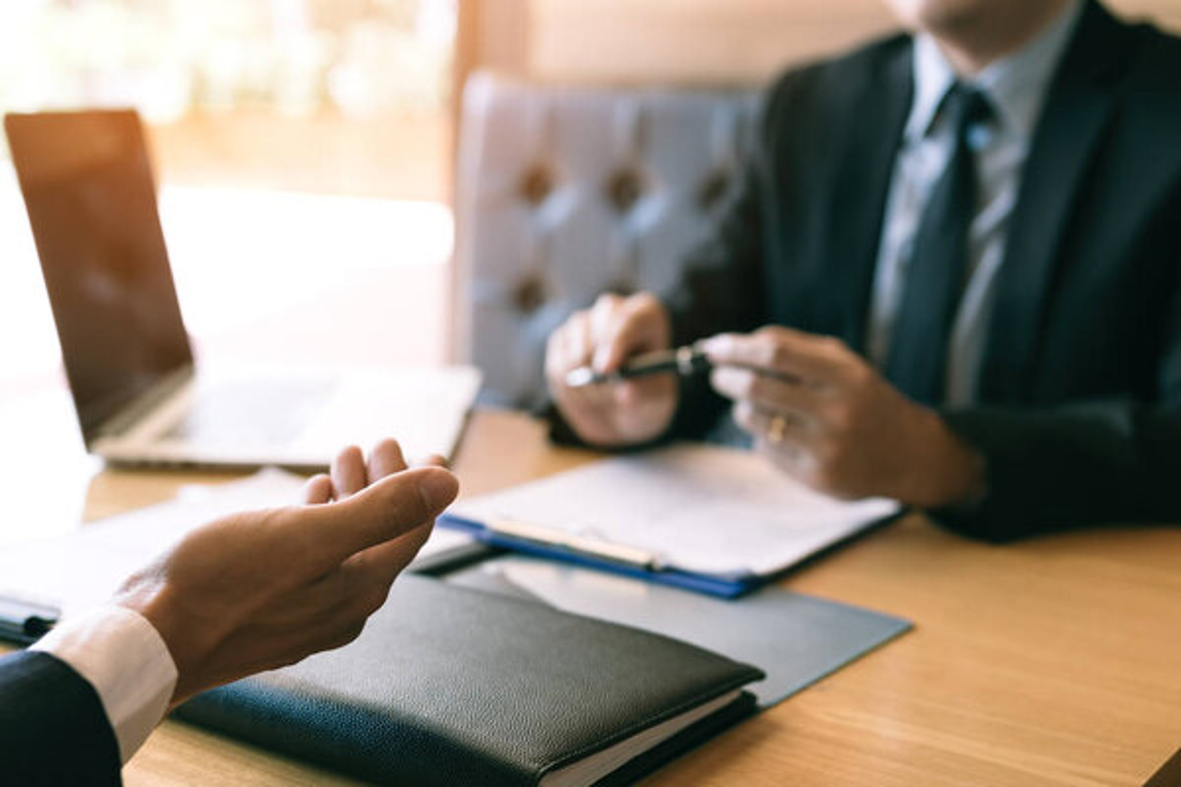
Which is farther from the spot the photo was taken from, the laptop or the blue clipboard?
the laptop
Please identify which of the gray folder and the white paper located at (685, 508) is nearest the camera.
the gray folder
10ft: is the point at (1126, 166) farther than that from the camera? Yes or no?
no
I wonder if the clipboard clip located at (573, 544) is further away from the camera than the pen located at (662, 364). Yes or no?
no
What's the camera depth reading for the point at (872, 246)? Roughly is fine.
5ft
